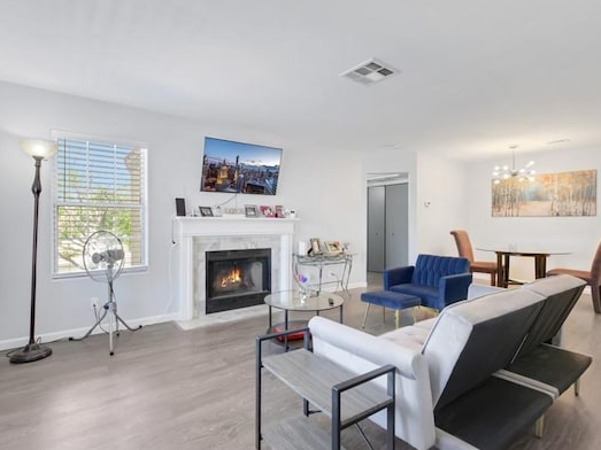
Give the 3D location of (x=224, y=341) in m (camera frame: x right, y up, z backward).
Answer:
(-0.79, -1.19, -3.36)

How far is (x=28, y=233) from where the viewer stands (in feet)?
10.0

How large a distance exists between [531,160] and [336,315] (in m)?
5.05

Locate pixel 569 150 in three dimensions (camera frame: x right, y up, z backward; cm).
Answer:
(474, 132, -609)

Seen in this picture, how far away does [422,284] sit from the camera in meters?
4.32

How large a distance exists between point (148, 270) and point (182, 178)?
1.18 m

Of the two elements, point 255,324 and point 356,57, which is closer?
point 356,57

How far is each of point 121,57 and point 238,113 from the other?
1.47 metres

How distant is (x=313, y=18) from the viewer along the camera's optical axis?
2.08 m

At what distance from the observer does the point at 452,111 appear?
392 cm

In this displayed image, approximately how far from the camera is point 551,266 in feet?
20.7

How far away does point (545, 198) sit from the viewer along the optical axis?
251 inches

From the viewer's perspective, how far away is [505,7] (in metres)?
2.01

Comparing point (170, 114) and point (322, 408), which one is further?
point (170, 114)

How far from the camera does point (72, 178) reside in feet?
10.9

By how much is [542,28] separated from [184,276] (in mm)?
3972

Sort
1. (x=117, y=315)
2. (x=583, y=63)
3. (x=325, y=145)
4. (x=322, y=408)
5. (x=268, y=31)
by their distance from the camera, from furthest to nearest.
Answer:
(x=325, y=145) → (x=117, y=315) → (x=583, y=63) → (x=268, y=31) → (x=322, y=408)

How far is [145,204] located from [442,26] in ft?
10.9

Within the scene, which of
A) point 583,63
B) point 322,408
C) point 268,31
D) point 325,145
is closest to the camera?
point 322,408

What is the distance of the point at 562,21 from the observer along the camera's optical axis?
2.15m

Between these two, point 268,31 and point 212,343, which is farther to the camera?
point 212,343

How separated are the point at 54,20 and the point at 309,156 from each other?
3.77 m

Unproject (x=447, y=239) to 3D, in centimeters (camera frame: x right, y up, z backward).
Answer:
(299, -29, -693)
